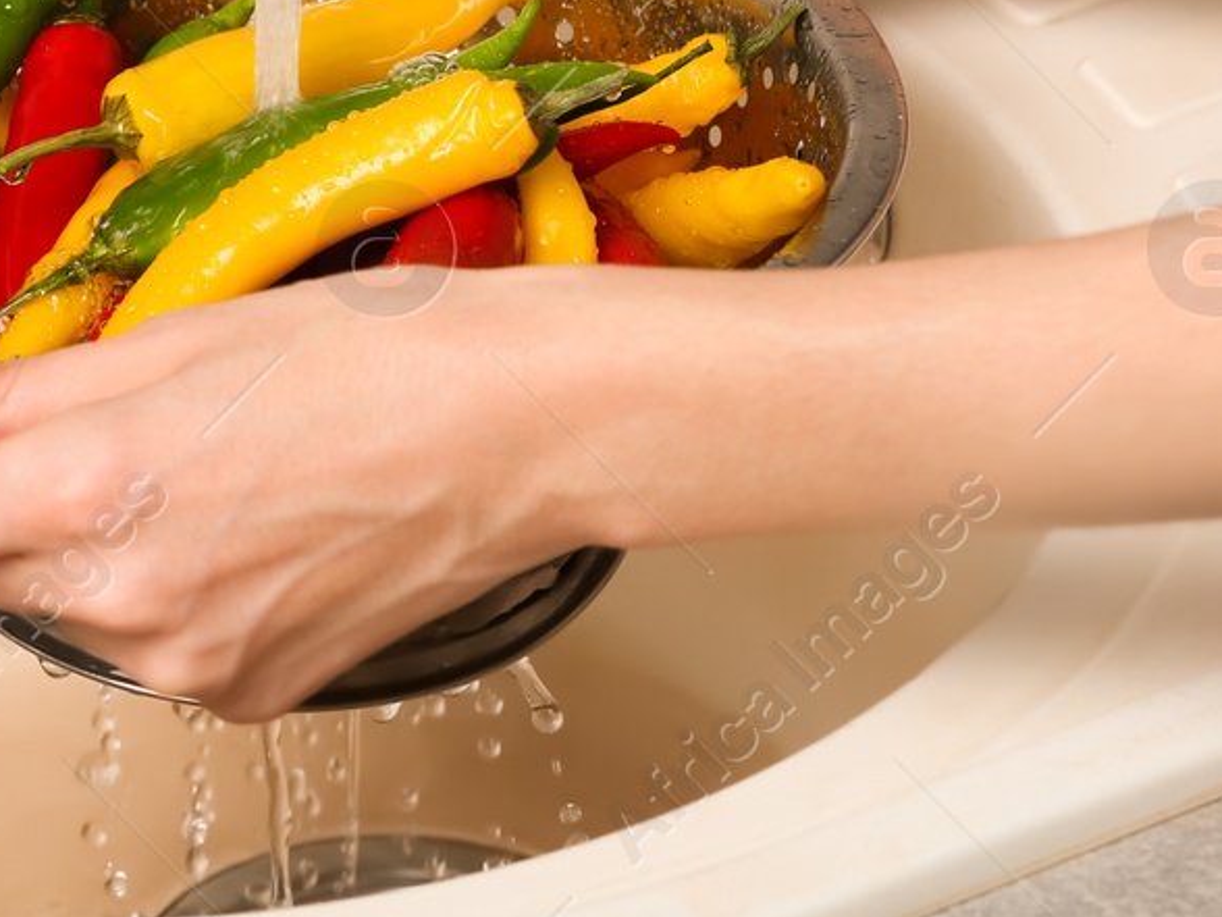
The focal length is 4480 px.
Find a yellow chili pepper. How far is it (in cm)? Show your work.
Location: (337, 190)
Opposite edges: (102, 329), (524, 96)
Size in pixels = sqrt((524 - 102)^2 + (329 - 96)^2) = 482 px
Physical size ≈ 9.5 cm
Depth = focal length * physical size / size in pixels = 4480 * 9.5 / 482 = 88.3 cm
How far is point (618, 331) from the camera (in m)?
0.794
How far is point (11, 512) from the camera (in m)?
0.789
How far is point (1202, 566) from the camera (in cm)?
83.7
